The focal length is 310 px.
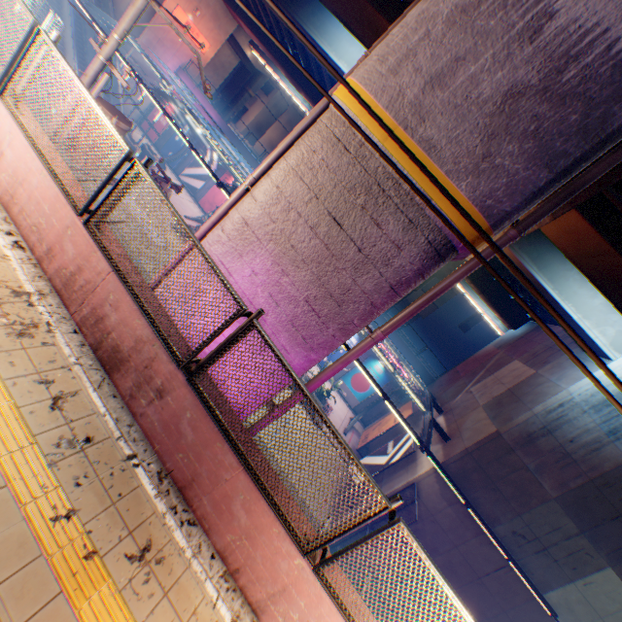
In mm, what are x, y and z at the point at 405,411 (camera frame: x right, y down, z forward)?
(6018, 6388, 19750)

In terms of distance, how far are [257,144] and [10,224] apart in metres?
53.2

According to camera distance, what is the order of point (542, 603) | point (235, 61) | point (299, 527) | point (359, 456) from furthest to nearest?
point (235, 61)
point (359, 456)
point (542, 603)
point (299, 527)

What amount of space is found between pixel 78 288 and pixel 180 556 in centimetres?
361

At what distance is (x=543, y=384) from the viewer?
1340 centimetres

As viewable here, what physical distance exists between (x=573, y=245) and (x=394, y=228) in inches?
274

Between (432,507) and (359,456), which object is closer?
(432,507)

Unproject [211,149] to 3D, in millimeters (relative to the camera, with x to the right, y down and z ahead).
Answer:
(-9499, -15431, 29656)

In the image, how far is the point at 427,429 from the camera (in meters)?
13.2

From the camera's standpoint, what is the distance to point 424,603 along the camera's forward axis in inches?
551

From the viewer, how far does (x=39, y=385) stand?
138 inches

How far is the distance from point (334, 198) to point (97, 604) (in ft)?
17.4

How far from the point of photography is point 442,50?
4.24 m

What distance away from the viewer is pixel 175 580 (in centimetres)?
329

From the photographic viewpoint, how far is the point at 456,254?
4523 mm

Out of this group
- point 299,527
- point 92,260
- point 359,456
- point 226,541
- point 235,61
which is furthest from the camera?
point 235,61

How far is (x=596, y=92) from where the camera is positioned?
12.4 feet

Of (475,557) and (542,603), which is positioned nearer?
(542,603)

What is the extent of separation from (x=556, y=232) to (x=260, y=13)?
30.0 metres

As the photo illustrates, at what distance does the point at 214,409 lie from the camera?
3.67 m

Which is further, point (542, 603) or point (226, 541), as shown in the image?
point (542, 603)

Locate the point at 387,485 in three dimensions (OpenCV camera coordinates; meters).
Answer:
(3.66, 8.36, 14.91)

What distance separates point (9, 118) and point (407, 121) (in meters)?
5.78
